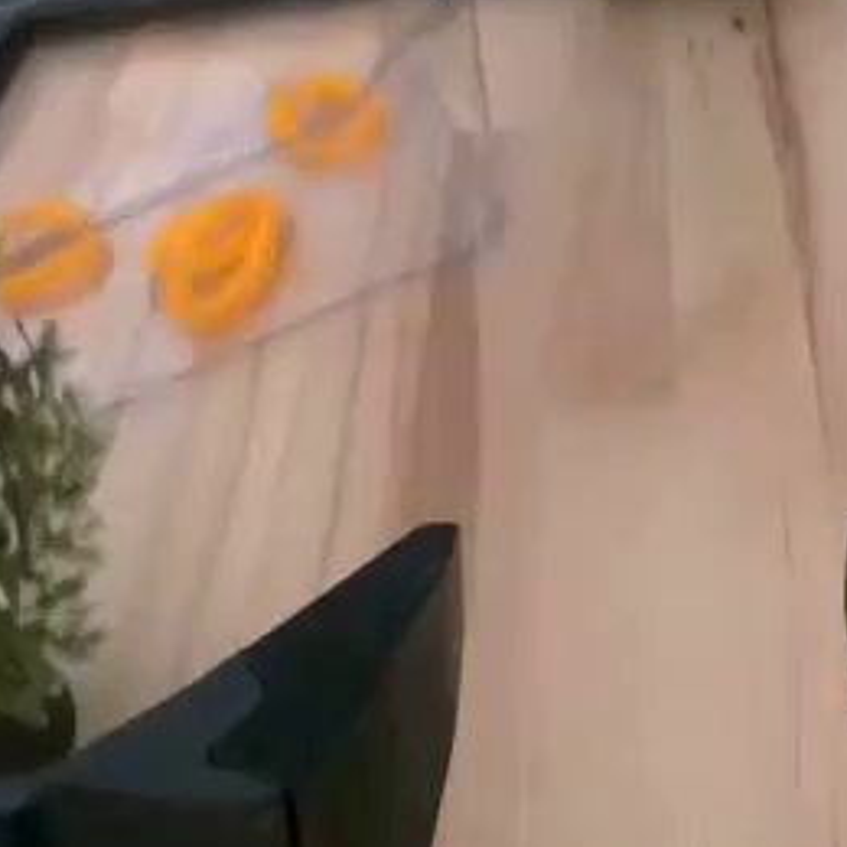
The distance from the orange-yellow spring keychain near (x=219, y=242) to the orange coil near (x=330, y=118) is 8.3 centimetres.
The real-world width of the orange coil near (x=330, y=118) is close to 5.5 centimetres.
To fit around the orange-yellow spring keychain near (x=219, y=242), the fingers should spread 5.5 centimetres.
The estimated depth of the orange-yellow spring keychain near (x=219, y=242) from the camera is 43.4 centimetres.
